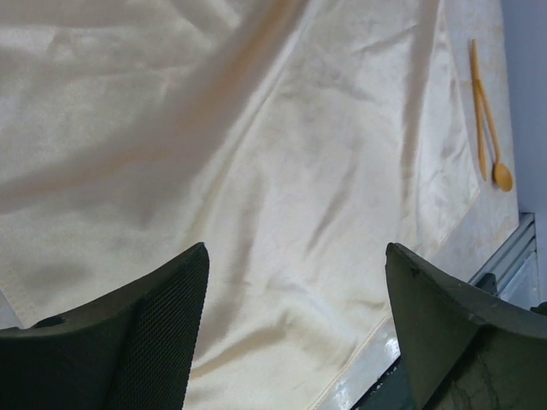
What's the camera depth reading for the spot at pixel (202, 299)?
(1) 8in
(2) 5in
2
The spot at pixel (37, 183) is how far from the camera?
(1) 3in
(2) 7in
2
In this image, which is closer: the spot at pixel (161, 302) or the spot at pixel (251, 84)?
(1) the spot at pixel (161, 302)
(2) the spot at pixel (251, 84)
1
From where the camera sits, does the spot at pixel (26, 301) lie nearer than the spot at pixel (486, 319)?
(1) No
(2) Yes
1
